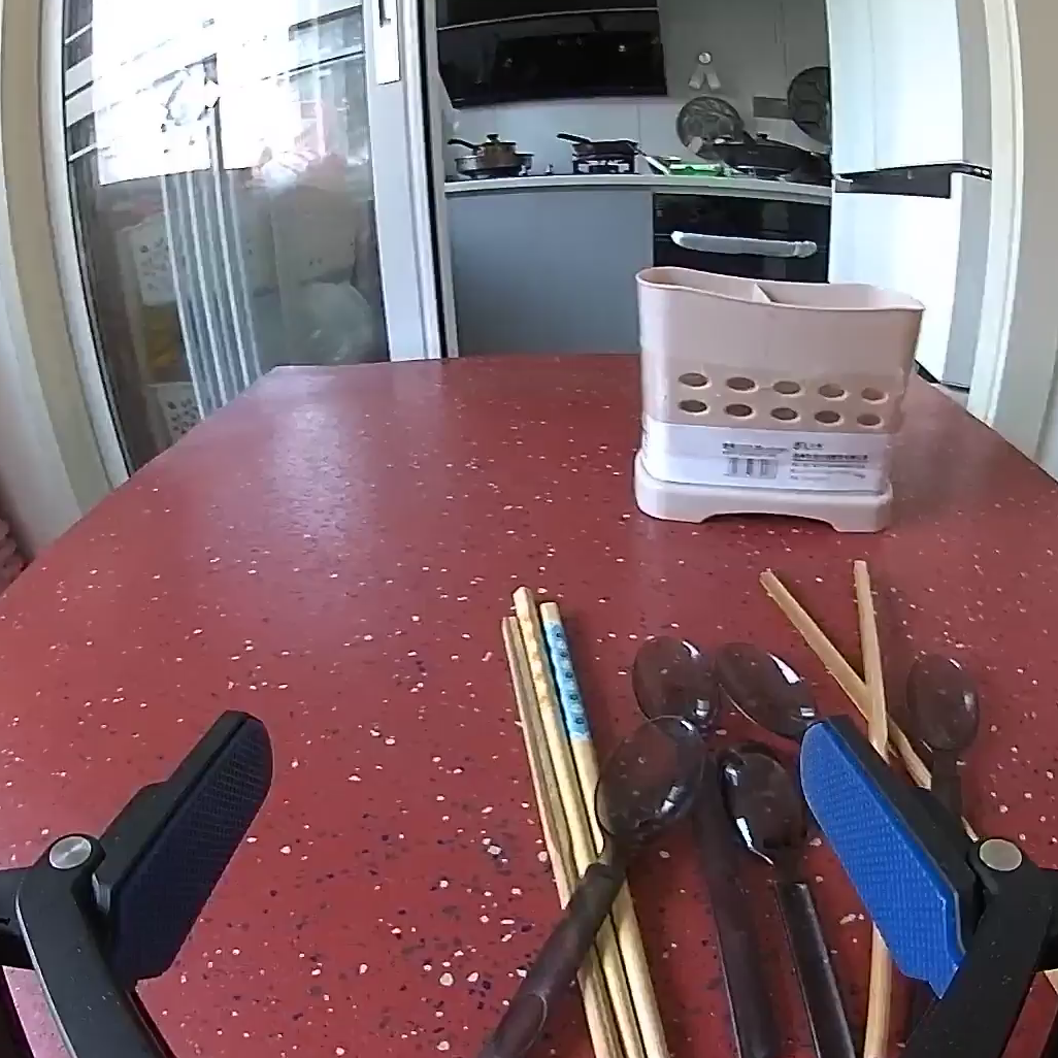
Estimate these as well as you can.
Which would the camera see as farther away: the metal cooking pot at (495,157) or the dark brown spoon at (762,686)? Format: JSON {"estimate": "metal cooking pot"}
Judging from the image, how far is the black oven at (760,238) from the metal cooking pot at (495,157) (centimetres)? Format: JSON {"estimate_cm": 100.5}
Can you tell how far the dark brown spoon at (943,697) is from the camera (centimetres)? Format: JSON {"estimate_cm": 20.4}
